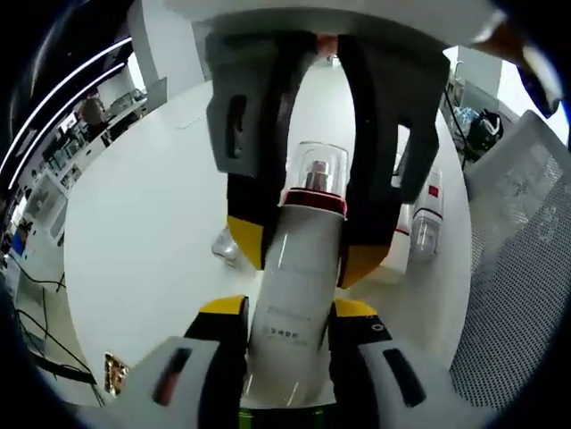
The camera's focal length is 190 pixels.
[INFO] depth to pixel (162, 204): 21.6 centimetres.
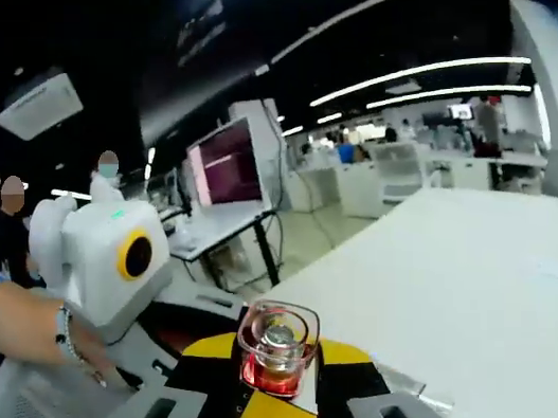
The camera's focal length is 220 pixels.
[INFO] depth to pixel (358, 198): 269.1 centimetres.
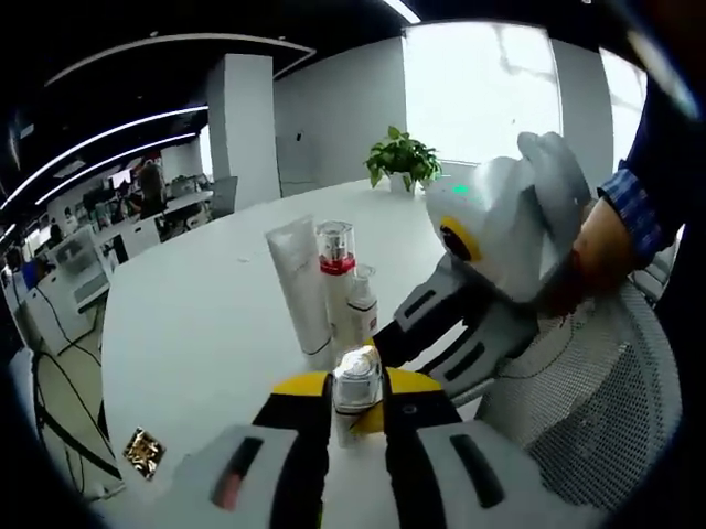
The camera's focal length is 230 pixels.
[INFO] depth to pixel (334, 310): 27.5 centimetres.
